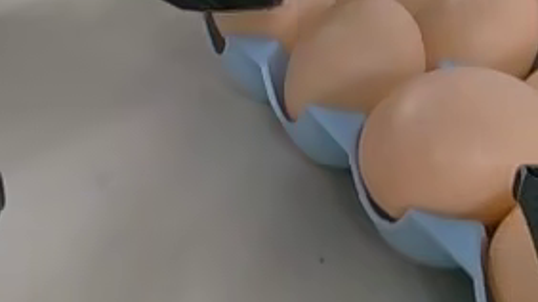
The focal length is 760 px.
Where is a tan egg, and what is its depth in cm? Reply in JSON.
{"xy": [447, 144], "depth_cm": 17.5}
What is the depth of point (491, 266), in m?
0.169
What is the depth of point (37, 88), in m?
0.265
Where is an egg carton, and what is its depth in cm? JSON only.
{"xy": [447, 243], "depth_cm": 17.3}
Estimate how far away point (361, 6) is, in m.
0.222
